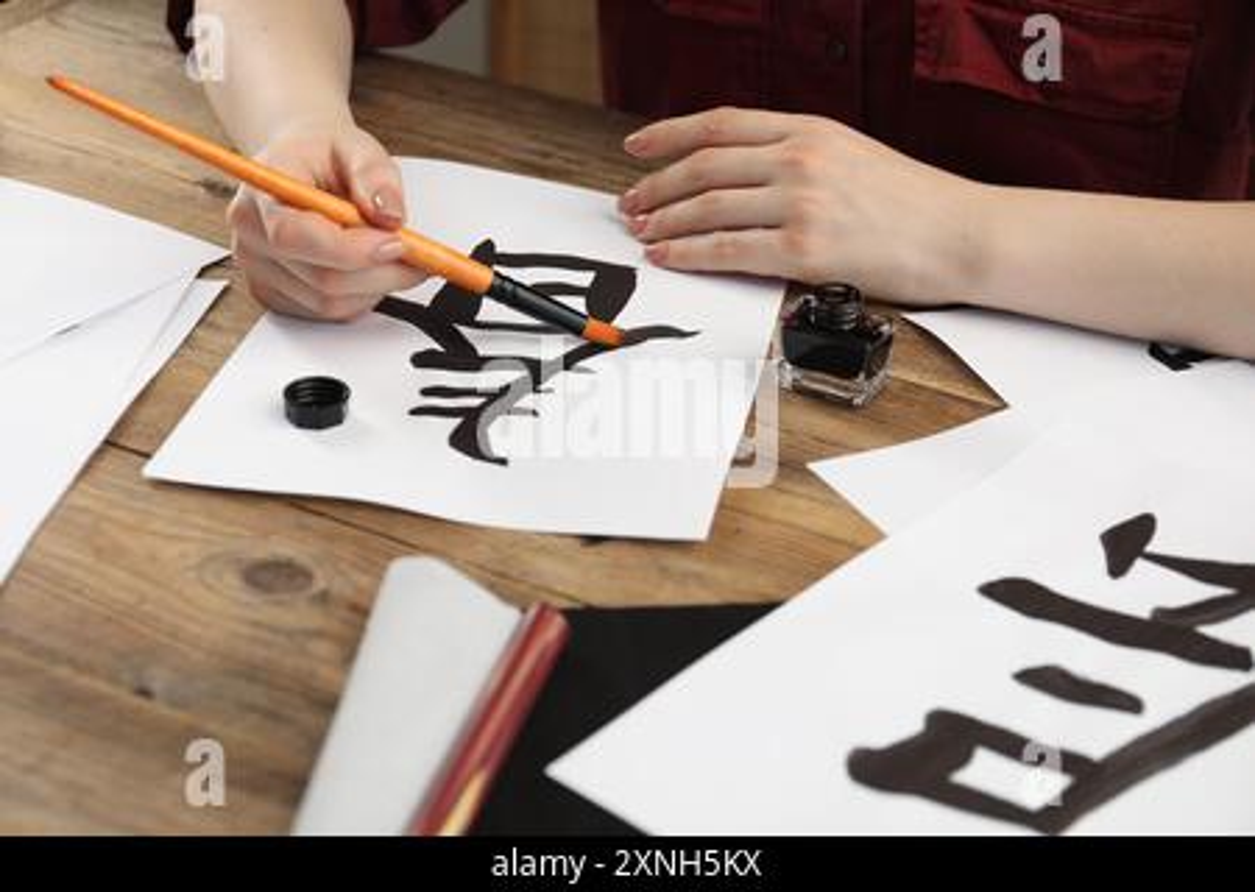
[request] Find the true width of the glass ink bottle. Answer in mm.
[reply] Just about 54 millimetres.
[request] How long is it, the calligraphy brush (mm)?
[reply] Around 287 millimetres, longest side.
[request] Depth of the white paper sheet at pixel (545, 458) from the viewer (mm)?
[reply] I'd say 1045 millimetres.
